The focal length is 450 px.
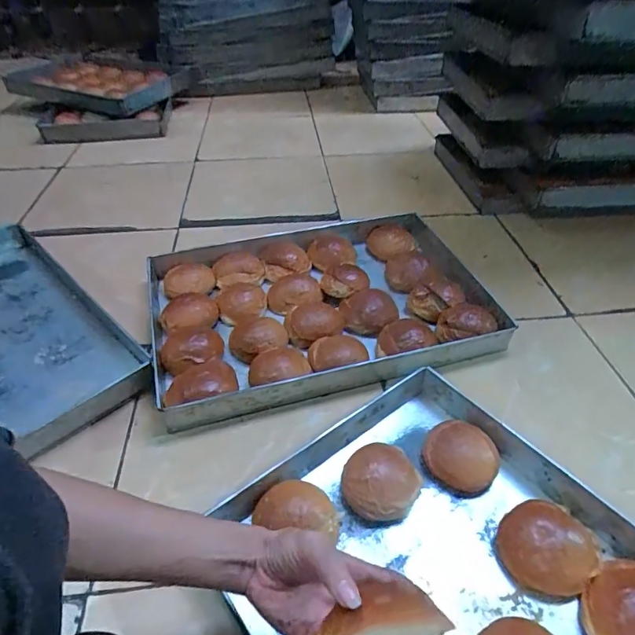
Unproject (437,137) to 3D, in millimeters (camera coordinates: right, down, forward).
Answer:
(360, -542, 1348)

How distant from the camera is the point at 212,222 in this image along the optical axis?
1.14m

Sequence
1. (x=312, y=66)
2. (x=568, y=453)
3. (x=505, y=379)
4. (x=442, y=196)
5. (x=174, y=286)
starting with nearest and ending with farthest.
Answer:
1. (x=568, y=453)
2. (x=505, y=379)
3. (x=174, y=286)
4. (x=442, y=196)
5. (x=312, y=66)

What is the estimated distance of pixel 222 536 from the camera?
0.40 metres

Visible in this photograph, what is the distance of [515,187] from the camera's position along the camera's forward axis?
106.0 centimetres

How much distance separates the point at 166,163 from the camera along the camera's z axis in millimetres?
1418

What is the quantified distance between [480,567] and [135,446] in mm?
496

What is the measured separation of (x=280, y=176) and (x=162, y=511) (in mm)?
1160

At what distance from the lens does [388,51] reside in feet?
4.96

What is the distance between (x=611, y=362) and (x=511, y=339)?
168 mm

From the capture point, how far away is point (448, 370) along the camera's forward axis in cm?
76.9

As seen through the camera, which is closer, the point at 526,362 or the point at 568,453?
the point at 568,453

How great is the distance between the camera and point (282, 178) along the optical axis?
1379 millimetres

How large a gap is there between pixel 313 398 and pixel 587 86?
2.602 ft

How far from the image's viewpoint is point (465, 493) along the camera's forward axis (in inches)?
23.67

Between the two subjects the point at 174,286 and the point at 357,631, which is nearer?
the point at 357,631

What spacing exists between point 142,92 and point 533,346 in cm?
136.2

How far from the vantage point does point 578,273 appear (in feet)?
3.11

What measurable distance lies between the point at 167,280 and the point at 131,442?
13.77 inches

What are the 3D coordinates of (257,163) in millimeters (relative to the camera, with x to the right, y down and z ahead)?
(-188, -480, 1402)

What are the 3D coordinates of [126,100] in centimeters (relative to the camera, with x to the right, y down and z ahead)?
(-64.8, -73.6, 151.7)

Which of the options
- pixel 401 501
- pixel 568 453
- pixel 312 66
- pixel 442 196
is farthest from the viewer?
pixel 312 66
